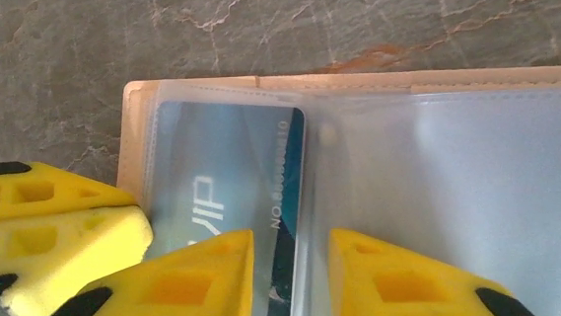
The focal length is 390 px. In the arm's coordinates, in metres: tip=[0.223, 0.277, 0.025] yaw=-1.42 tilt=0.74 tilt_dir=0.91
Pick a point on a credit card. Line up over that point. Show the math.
Credit card: pixel (219, 165)
Going straight down, the gripper lands at: (306, 241)
Gap right in the picture: about -0.030 m
Gap up in the picture: about 0.019 m
Picture right, in the arm's axes = (cos(yaw), sin(yaw)) = (cos(-1.42), sin(-1.42)) = (0.150, -0.989)
Picture up, in the arm's axes = (-sin(yaw), cos(yaw)) = (0.989, 0.150)
Move = gap right * picture right + gap up * picture up = -0.030 * (0.150, -0.989) + 0.019 * (0.989, 0.150) = (0.014, 0.033) m
Goal = tip + move = (0.223, 0.277) + (0.014, 0.033) = (0.237, 0.310) m
Length of the move = sqrt(0.014^2 + 0.033^2) = 0.036 m
Lined up to begin with (within 0.02 m)? 0.036 >= 0.02, so no
